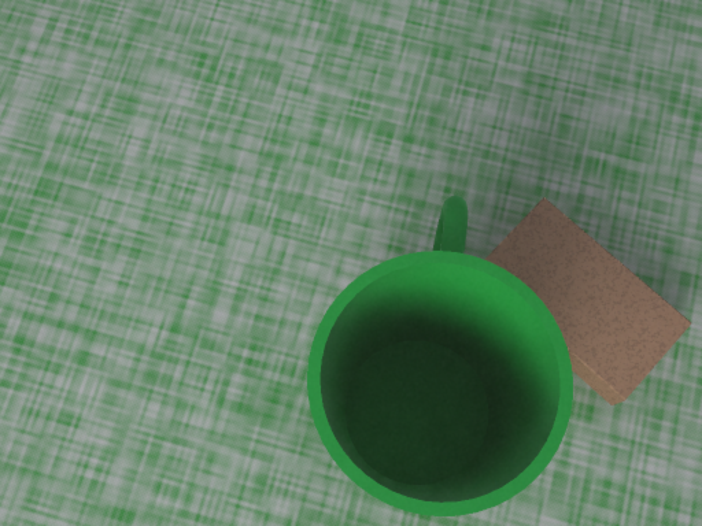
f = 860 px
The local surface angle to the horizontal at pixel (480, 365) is 85°.
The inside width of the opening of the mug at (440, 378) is 90 millimeters.
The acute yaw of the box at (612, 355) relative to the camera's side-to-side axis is 44°.
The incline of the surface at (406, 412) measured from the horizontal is 0°.
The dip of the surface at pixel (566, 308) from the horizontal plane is 0°.
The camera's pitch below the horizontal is 74°.
